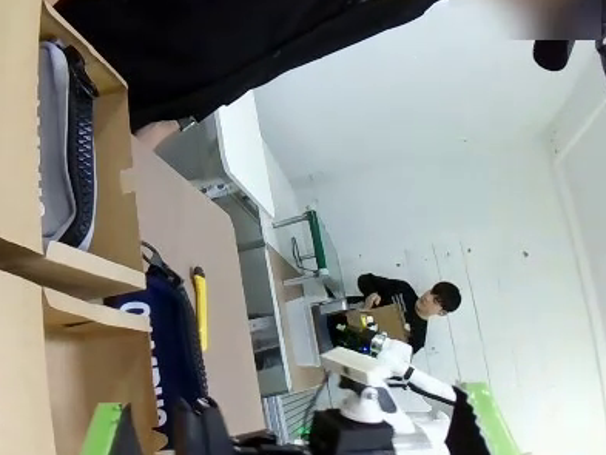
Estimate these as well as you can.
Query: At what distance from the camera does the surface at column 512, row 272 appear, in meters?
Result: Roughly 3.369 m from the viewpoint.
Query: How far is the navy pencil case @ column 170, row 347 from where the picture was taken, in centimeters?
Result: About 64.4 cm.
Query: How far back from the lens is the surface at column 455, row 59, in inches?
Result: The depth is 111.7 in.
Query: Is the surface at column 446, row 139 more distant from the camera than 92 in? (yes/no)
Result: Yes
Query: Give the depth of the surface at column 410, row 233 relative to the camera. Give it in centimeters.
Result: About 351.7 cm from the camera.
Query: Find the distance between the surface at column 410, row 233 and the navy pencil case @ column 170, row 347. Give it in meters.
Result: About 2.997 m, straight-line.
